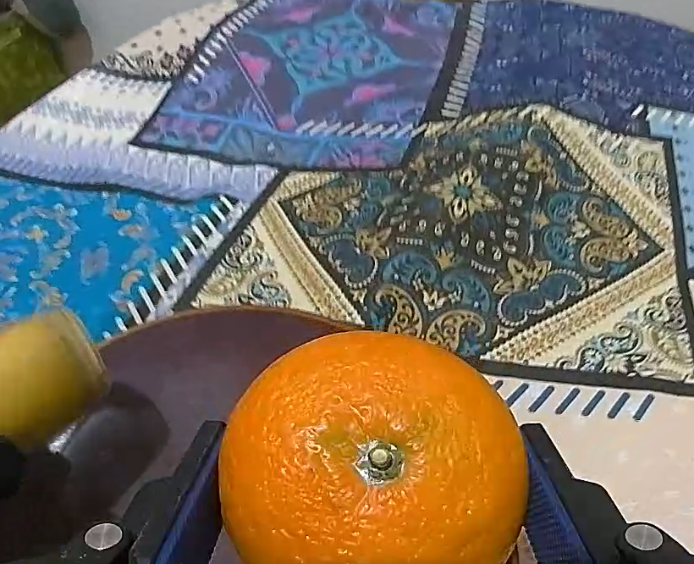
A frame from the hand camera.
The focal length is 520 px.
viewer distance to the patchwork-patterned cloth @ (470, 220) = 244 millimetres
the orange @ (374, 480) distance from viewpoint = 83 millimetres
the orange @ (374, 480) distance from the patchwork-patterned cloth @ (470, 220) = 181 millimetres
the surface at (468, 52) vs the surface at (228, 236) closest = The surface at (228, 236)
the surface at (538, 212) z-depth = 250 millimetres
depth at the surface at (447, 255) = 234 millimetres
